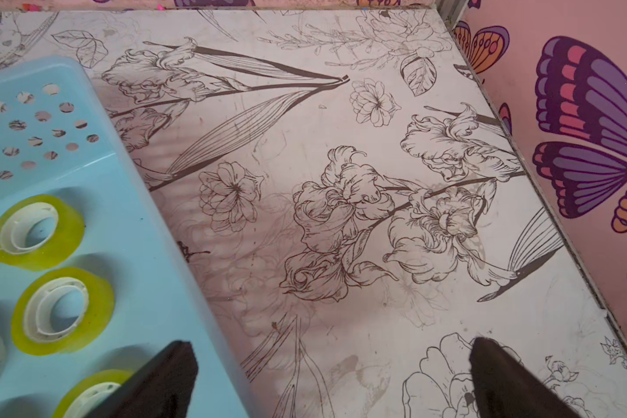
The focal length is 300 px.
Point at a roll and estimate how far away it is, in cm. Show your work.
Position in the image: (40, 256)
Endpoints: (7, 210), (65, 259)
Span in pixels = √((65 − 7)² + (259 − 210)²) = 76 px
Actual span ≈ 5.2 cm
Distance from the camera = focal length × actual span ÷ span in pixels = 300 × 5.2 ÷ 76 = 20.5 cm
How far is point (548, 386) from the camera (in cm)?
21.9
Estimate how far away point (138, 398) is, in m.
0.071
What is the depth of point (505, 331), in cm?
23.3
